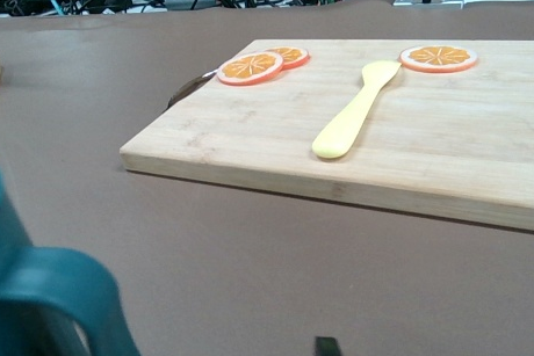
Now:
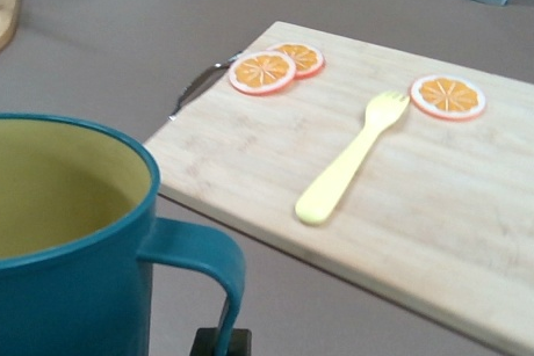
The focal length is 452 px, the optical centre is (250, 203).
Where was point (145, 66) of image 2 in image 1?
[130, 91]
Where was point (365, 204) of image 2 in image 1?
[385, 138]
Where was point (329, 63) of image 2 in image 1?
[313, 55]
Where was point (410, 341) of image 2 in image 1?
[478, 247]
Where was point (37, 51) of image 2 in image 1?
[19, 98]
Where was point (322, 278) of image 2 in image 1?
[357, 211]
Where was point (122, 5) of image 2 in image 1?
[102, 58]
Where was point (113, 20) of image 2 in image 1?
[94, 68]
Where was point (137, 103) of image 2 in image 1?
[126, 116]
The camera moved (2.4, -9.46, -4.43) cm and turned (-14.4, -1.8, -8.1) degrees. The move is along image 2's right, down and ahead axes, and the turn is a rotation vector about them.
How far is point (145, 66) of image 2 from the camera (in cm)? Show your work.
Match in image 1: (130, 91)
Lens distortion: small
Without the rotation = (130, 91) rotated by (14.4, 1.8, 8.1) degrees = (160, -56)
Parallax in y = -56 - 66 = -122 px
Pixels from centre = -56 - 203 = -259 px
Depth = (focal length × move down - pixels from centre × move ahead) / parallax = (452 × (-9.46) - (-259) × (-4.43)) / (-122) = (-4275.92 - 1147.37) / (-122) = -5423.29 / (-122) = 44.5 cm
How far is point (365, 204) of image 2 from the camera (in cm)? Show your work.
Match in image 1: (385, 138)
Lens distortion: small
Without the rotation = (385, 138) rotated by (14.4, 1.8, 8.1) degrees = (427, 37)
Parallax in y = 37 - 204 = -167 px
Pixels from centre = 37 - 203 = -166 px
Depth = (focal length × move down - pixels from centre × move ahead) / parallax = (452 × (-9.46) - (-166) × (-4.43)) / (-167) = (-4275.92 - 735.38) / (-167) = -5011.3 / (-167) = 30.0 cm
